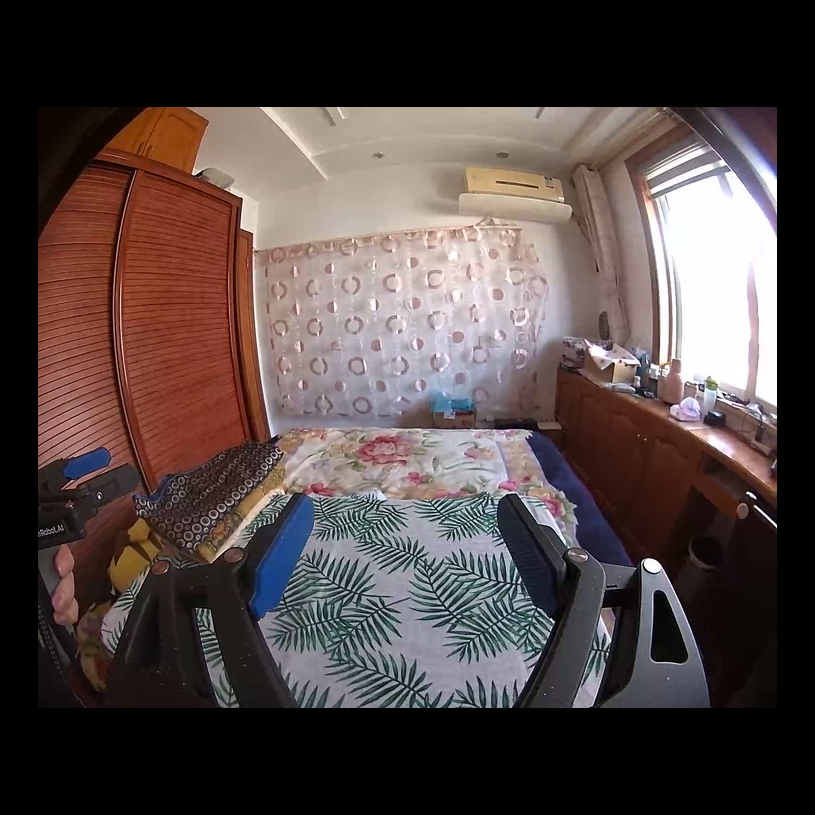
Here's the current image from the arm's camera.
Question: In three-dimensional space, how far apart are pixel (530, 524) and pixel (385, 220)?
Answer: 2.30 m

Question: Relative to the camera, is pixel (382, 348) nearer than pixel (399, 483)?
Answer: no

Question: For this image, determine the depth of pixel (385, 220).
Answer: 1.78 m

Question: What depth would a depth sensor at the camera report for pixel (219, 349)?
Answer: 1.10 m

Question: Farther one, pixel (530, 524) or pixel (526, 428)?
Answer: pixel (526, 428)

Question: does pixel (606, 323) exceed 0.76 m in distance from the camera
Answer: yes

